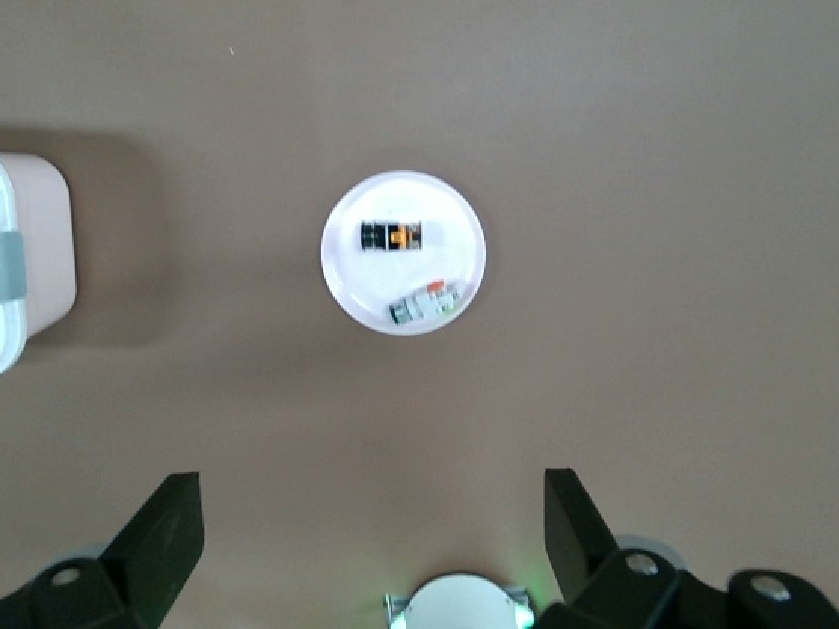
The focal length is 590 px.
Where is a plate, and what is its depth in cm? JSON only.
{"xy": [371, 278], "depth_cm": 67.4}
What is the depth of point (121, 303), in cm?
69.8
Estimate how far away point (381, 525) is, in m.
0.742
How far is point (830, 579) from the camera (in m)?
0.734
